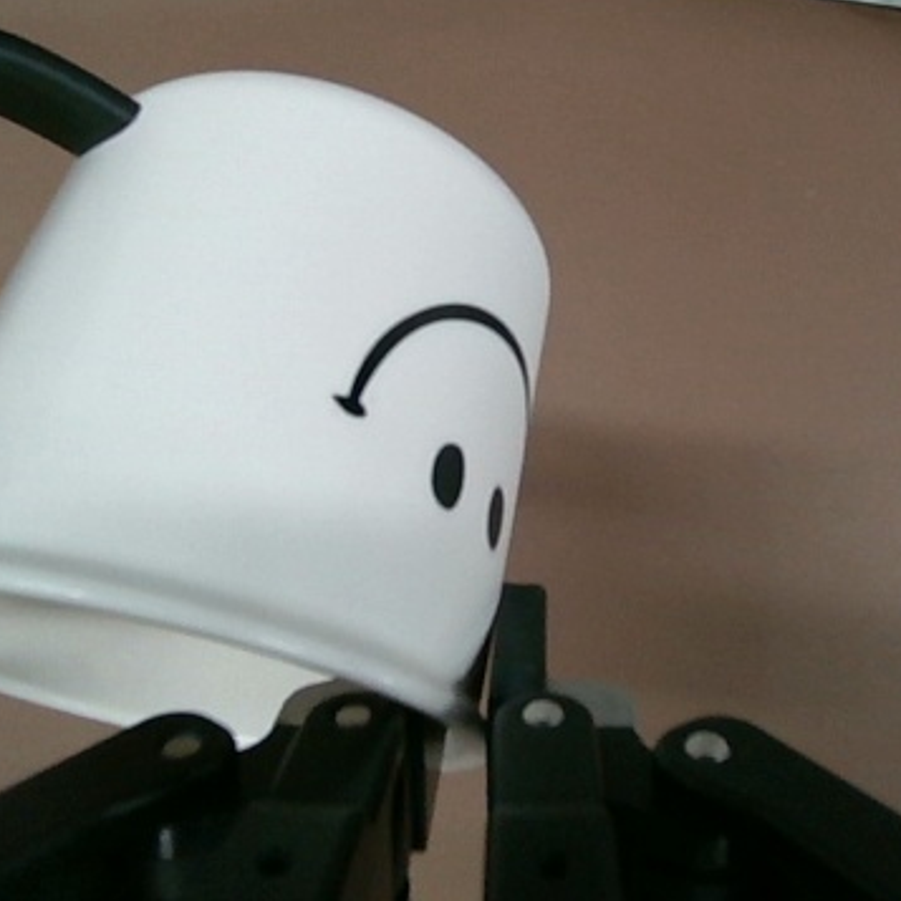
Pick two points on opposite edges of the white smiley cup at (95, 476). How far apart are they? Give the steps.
True span ≈ 9.9 cm
Opposite edges: (57, 708), (159, 87)
Span in pixels = √((159 − 57)² + (708 − 87)²) = 629 px
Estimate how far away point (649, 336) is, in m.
0.491
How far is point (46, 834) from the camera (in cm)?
9.5
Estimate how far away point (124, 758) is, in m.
0.108
